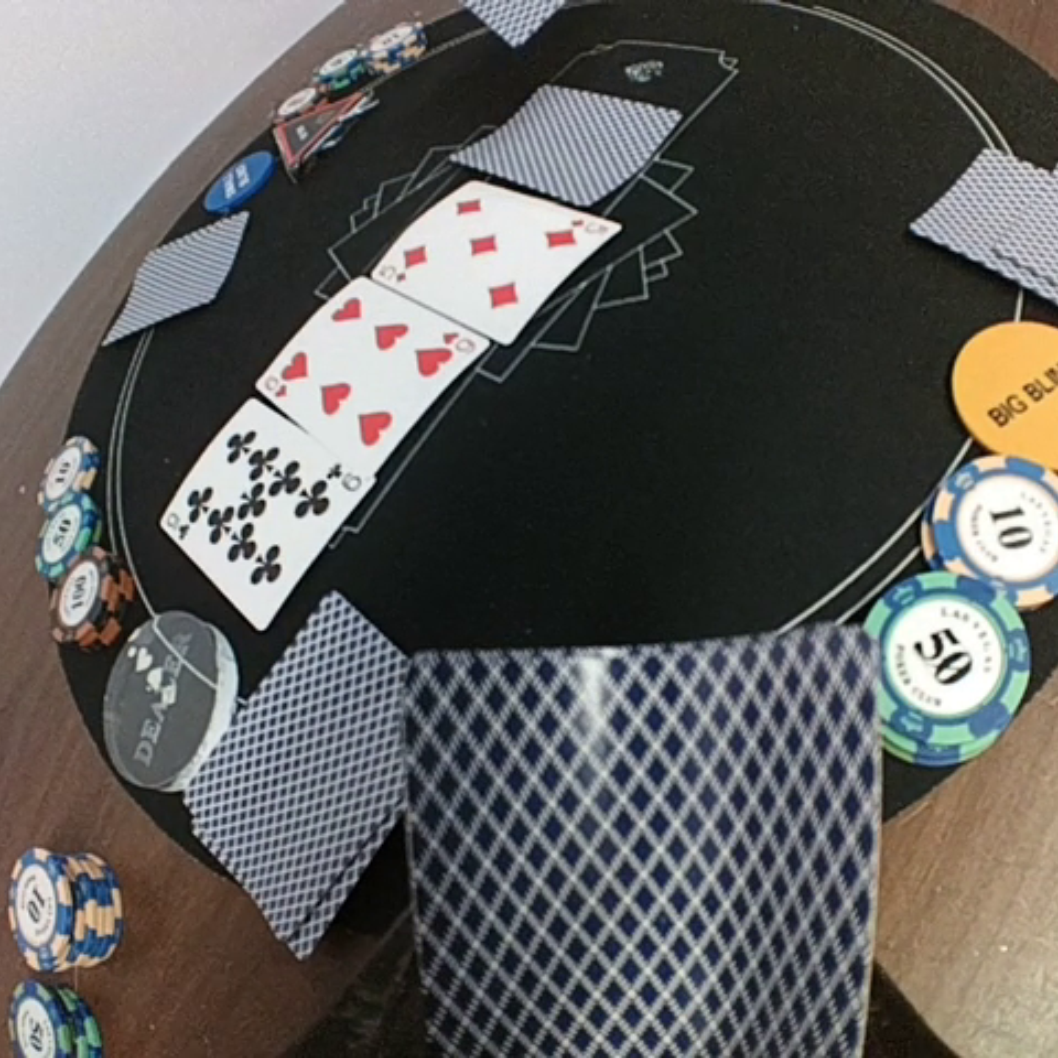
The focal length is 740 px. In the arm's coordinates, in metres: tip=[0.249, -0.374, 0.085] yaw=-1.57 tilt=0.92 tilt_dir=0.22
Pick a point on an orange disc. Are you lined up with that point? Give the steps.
Orange disc: pixel (1032, 391)
Going straight down, the gripper lands at: (623, 935)
Offset right in the picture: about 0.098 m
Offset up in the picture: about 0.124 m
Picture right, in the arm's axes = (cos(yaw), sin(yaw)) = (cos(-1.57), sin(-1.57)) = (0.001, -1.000)
Picture up, in the arm's axes = (-sin(yaw), cos(yaw)) = (1.000, 0.001)
Move = offset right * picture right + offset up * picture up = 0.098 * (0.001, -1.000) + 0.124 * (1.000, 0.001) = (0.124, -0.098) m
Target = tip + move = (0.249, -0.374) + (0.124, -0.098) = (0.373, -0.472) m
Distance to move = sqrt(0.124^2 + (-0.098)^2) = 0.158 m
Lined up (within 0.02 m)? 0.158 >= 0.02, so no
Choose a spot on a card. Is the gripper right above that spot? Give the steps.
Card: pixel (265, 497)
Going straight down, the gripper lands at: (623, 935)
Offset right in the picture: about -0.145 m
Offset up in the picture: about 0.127 m
Picture right, in the arm's axes = (cos(yaw), sin(yaw)) = (cos(-1.57), sin(-1.57)) = (0.001, -1.000)
Picture up, in the arm's axes = (-sin(yaw), cos(yaw)) = (1.000, 0.001)
Move = offset right * picture right + offset up * picture up = -0.145 * (0.001, -1.000) + 0.127 * (1.000, 0.001) = (0.127, 0.145) m
Target = tip + move = (0.249, -0.374) + (0.127, 0.145) = (0.376, -0.229) m
Distance to move = sqrt(0.127^2 + 0.145^2) = 0.193 m
Lined up (within 0.02 m)? 0.193 >= 0.02, so no
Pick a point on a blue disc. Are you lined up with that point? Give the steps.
Blue disc: pixel (234, 188)
Going straight down, the gripper lands at: (623, 935)
Offset right in the picture: about -0.240 m
Offset up in the picture: about 0.338 m
Picture right, in the arm's axes = (cos(yaw), sin(yaw)) = (cos(-1.57), sin(-1.57)) = (0.001, -1.000)
Picture up, in the arm's axes = (-sin(yaw), cos(yaw)) = (1.000, 0.001)
Move = offset right * picture right + offset up * picture up = -0.240 * (0.001, -1.000) + 0.338 * (1.000, 0.001) = (0.338, 0.240) m
Target = tip + move = (0.249, -0.374) + (0.338, 0.240) = (0.587, -0.134) m
Distance to move = sqrt(0.338^2 + 0.240^2) = 0.415 m
Lined up (within 0.02 m)? 0.415 >= 0.02, so no
